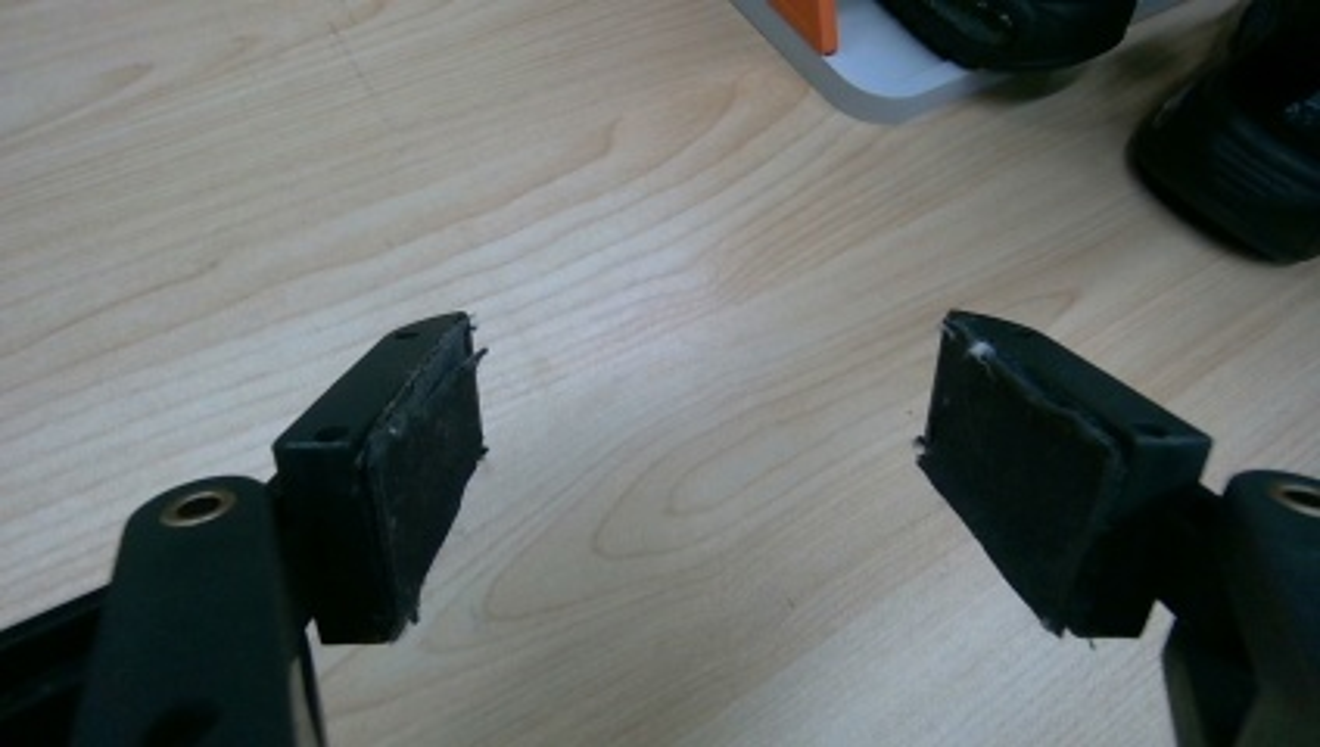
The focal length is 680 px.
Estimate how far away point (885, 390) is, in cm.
19.8
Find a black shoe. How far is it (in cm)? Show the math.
Position in the image: (1000, 35)
Endpoints: (916, 35), (1122, 35)
Size in pixels = 1122 − 916 = 206 px
Real size ≈ 7.2 cm
Distance = focal length × real size ÷ size in pixels = 680 × 7.2 ÷ 206 = 23.8 cm
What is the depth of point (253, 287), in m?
0.196
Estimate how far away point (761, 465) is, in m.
0.184
